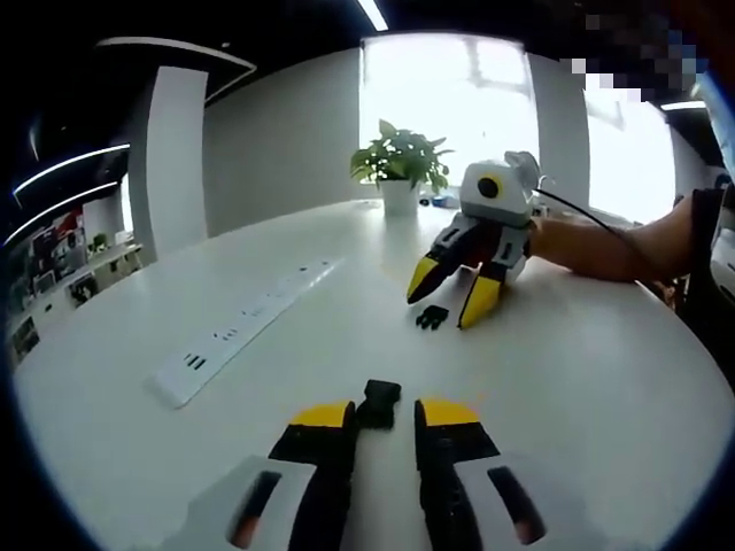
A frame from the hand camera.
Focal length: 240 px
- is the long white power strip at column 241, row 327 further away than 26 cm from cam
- No.
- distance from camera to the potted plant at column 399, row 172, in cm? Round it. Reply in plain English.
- Its depth is about 72 cm.
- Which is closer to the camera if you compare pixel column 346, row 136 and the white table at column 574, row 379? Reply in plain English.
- The white table at column 574, row 379 is nearer the lens.
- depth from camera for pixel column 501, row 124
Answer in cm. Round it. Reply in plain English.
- Depth: 167 cm.
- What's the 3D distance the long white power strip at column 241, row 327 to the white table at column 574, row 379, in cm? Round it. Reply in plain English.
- About 28 cm, straight-line.
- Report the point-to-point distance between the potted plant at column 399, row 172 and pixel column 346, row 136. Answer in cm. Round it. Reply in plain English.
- About 169 cm apart.
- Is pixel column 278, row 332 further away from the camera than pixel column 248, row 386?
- Yes.
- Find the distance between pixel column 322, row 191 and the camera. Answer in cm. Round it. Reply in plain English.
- Around 221 cm.
